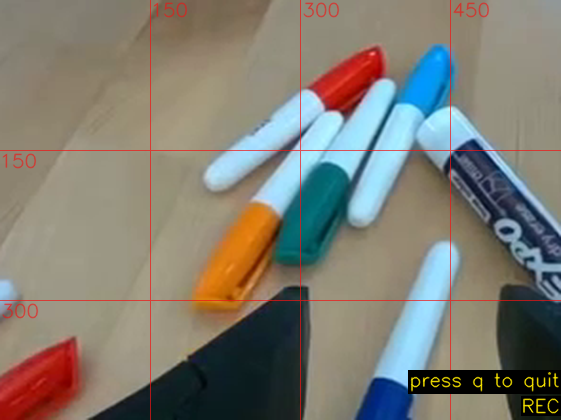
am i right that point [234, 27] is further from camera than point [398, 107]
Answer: Yes.
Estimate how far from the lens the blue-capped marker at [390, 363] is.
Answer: About 16.4 cm from the camera.
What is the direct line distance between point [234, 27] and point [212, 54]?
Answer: roughly 1.9 cm
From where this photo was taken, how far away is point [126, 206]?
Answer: Its depth is about 21.2 cm.
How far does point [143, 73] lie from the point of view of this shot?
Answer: About 25.1 cm from the camera.
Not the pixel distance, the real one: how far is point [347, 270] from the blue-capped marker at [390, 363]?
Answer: 3.8 cm or so.
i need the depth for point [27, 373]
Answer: 16.8 cm or so.
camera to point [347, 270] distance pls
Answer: About 19.3 cm.
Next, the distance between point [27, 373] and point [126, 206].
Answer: About 6.4 cm, straight-line.
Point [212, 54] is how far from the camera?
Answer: Close to 25.7 cm.
